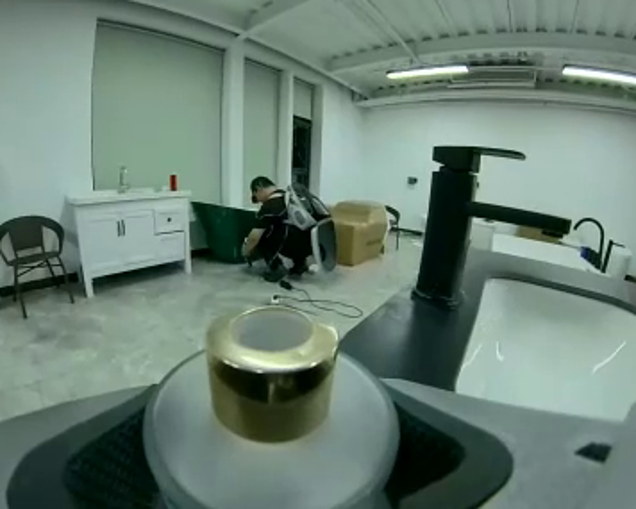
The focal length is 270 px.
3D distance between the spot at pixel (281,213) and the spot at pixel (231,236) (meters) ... 0.74
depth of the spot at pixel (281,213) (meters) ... 2.16
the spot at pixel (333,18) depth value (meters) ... 2.64
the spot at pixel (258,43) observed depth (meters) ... 2.98
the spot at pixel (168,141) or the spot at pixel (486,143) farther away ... spot at pixel (486,143)
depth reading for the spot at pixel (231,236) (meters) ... 2.60
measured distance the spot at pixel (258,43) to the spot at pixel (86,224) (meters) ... 3.11
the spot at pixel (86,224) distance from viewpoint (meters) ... 1.53
